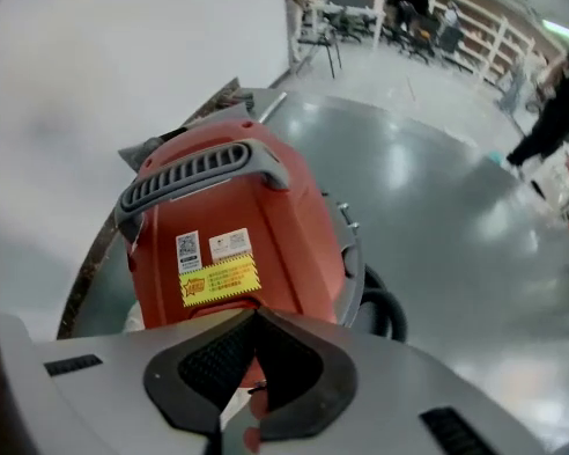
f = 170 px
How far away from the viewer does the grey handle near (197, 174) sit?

approx. 102 millimeters

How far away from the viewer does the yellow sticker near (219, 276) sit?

approx. 119 millimeters

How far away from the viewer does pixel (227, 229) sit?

approx. 130 millimeters

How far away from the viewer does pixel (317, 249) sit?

approx. 137 millimeters

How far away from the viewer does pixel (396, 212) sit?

approx. 589 millimeters

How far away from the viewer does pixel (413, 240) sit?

approx. 547 millimeters

